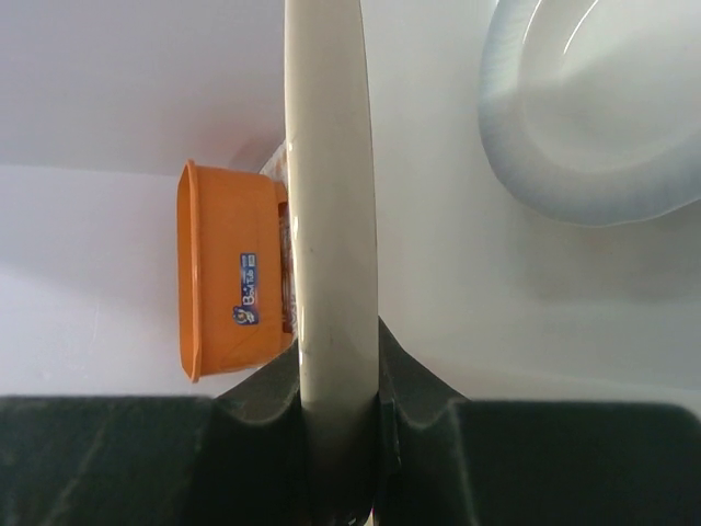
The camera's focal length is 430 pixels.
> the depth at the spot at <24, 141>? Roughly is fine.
I'd say 30 inches.
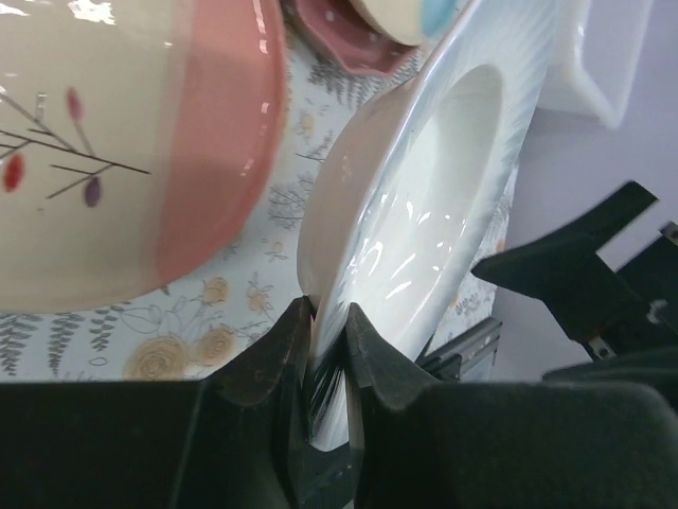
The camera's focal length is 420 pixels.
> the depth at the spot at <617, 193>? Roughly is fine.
I'd say 11 inches.
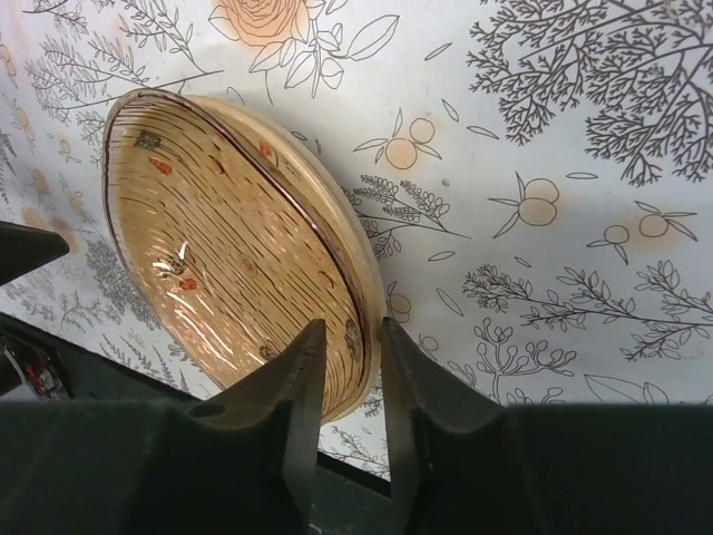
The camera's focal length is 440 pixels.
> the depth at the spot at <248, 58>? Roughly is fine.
I'd say 6 inches.
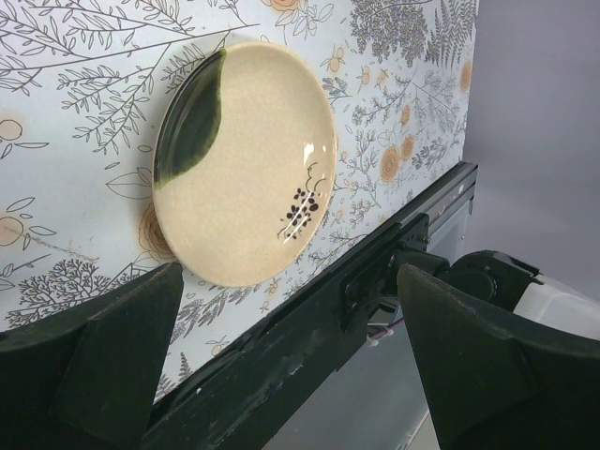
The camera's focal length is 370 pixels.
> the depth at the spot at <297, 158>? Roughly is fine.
I'd say 11 inches.
